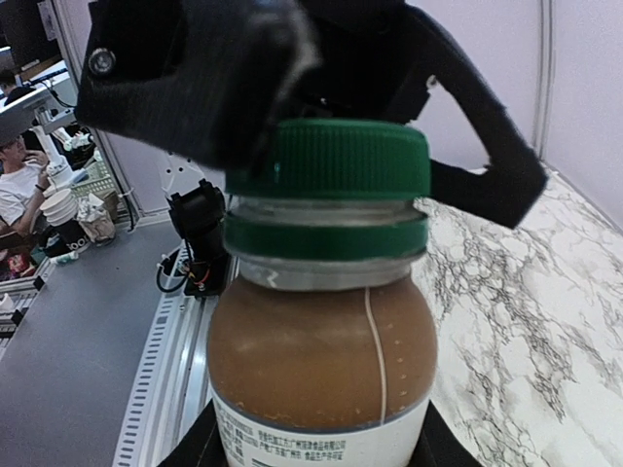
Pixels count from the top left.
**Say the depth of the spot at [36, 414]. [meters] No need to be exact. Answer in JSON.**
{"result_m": 0.35}

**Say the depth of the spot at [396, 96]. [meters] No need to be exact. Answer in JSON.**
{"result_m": 0.11}

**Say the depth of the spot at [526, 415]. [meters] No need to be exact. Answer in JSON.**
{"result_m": 0.26}

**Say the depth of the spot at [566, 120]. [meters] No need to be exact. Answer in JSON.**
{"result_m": 0.57}

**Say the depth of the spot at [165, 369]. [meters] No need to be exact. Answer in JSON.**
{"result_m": 0.41}

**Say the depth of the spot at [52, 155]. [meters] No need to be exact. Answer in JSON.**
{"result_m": 1.04}

